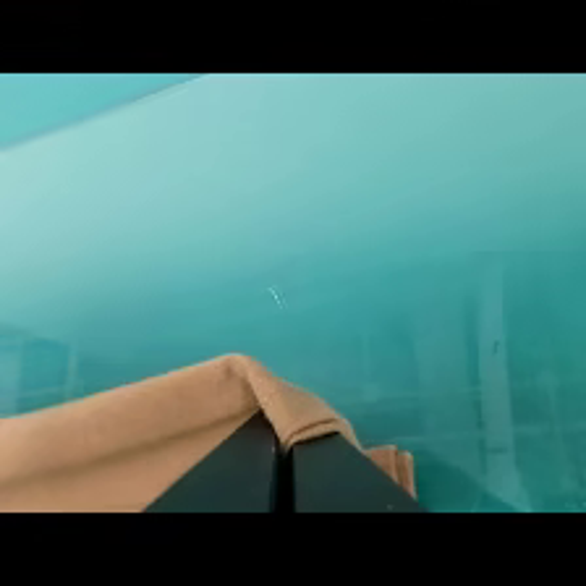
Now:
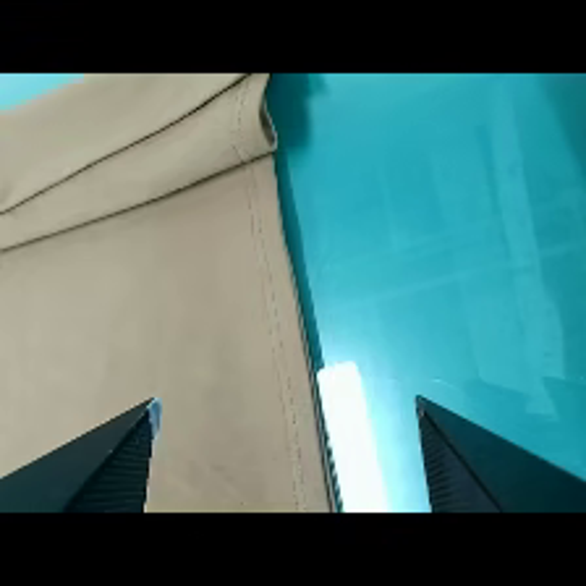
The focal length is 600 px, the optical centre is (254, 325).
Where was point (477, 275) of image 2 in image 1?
out of view
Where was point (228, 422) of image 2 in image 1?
out of view
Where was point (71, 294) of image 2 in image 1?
out of view
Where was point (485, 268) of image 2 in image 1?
out of view
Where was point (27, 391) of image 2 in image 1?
out of view
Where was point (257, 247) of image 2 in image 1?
out of view
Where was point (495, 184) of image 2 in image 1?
out of view
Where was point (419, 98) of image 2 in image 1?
out of view
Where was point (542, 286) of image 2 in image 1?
out of view
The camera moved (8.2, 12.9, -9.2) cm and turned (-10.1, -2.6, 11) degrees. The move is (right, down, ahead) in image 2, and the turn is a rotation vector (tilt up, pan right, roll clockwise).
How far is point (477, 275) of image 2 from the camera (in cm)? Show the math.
Same point in image 1: out of view, so can't triangulate
Depth by eye ~ 30.3 cm
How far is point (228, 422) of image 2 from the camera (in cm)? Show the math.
Same point in image 1: out of view, so can't triangulate
Depth by eye ~ 36.5 cm
